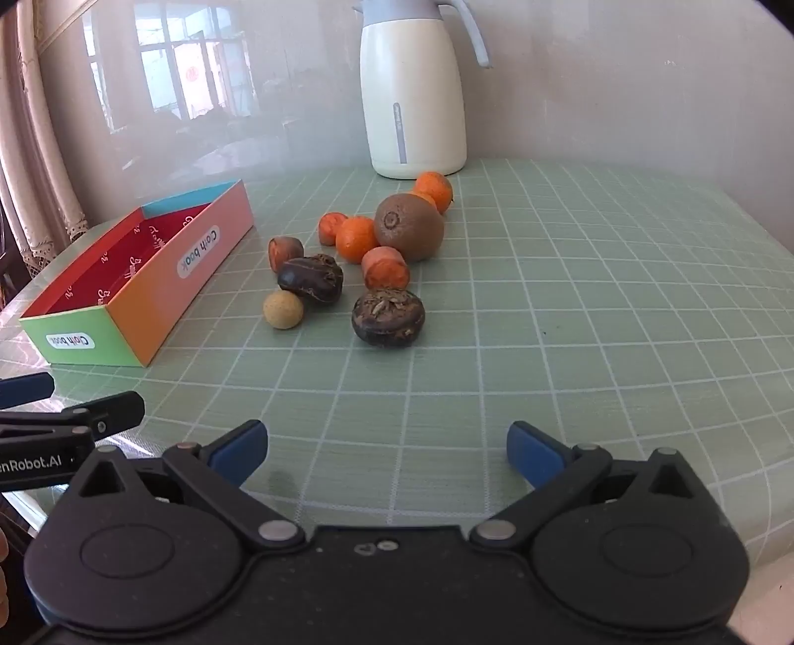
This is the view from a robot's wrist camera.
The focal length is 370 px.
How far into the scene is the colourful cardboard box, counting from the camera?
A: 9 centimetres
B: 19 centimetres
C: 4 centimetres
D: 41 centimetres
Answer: B
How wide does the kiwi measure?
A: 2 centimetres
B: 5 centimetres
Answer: B
